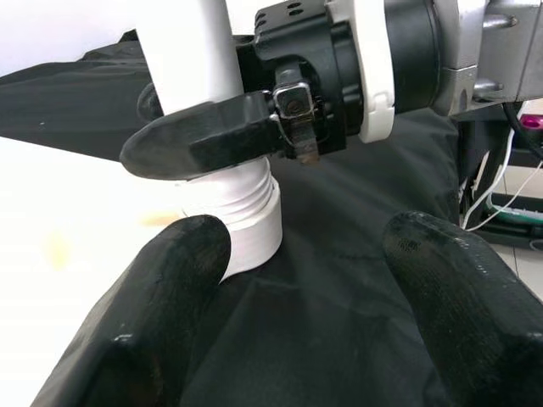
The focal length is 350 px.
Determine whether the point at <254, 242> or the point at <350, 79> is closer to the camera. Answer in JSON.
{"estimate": "point at <350, 79>"}
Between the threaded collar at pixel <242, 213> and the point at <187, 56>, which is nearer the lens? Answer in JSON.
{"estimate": "point at <187, 56>"}
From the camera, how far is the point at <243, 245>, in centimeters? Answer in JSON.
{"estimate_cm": 18.4}
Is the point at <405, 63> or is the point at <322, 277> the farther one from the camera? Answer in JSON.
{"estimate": "point at <322, 277>"}
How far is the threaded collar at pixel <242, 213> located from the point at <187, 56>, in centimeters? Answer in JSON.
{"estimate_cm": 7.8}
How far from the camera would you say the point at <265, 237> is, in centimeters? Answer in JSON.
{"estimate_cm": 19.1}
